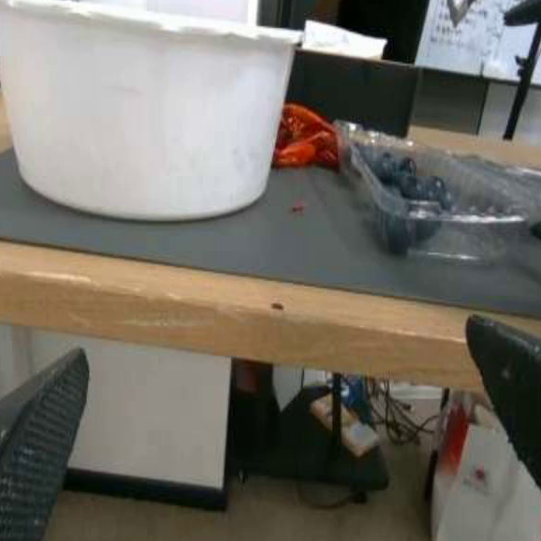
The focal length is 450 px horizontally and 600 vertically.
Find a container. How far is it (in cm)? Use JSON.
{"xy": [144, 114], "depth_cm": 25.3}
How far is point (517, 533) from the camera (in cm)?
100.4
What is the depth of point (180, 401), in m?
1.057
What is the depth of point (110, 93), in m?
0.246
